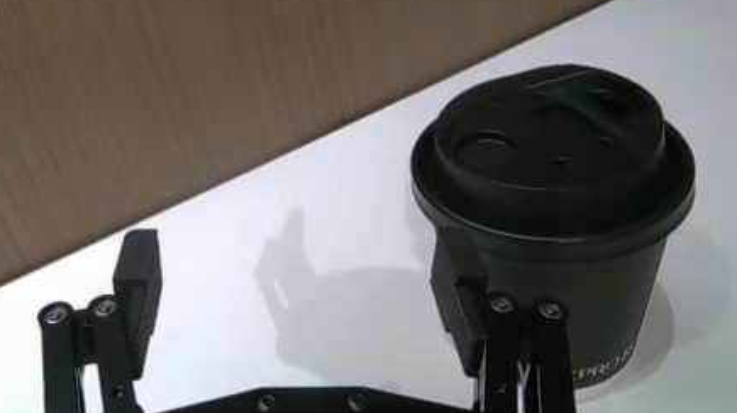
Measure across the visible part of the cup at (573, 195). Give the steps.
Physical size ≈ 8.7 cm
Opposite edges: (478, 87), (652, 285)
Size in pixels = √((652 − 478)² + (285 − 87)²) = 264 px
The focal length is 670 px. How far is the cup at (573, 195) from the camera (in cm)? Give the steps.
Distance from the camera = focal length × physical size / size in pixels = 670 × 8.7 / 264 = 22.1 cm
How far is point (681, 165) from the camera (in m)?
0.20
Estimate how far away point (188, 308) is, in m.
0.34
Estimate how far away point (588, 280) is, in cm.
20.2
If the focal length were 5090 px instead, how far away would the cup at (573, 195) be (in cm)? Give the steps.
Distance from the camera = focal length × physical size / size in pixels = 5090 × 8.7 / 264 = 167.7 cm
